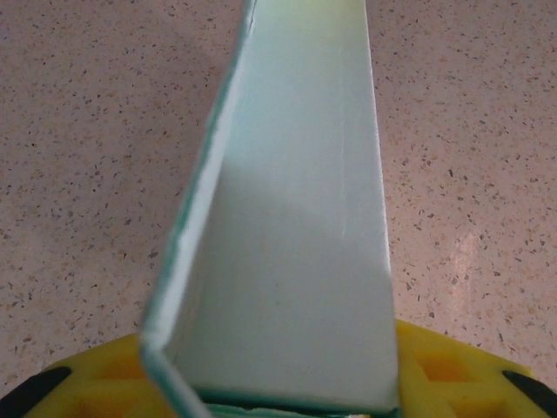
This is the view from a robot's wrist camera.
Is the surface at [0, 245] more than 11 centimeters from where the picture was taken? yes
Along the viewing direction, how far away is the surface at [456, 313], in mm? Approximately 176 millimeters.
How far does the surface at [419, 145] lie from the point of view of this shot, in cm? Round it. I'd say 22 centimeters.
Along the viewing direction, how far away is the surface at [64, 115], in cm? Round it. Somewhere near 23 centimeters.
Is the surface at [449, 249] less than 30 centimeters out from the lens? yes
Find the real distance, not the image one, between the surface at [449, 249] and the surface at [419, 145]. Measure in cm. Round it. My estimate is 7 centimeters.
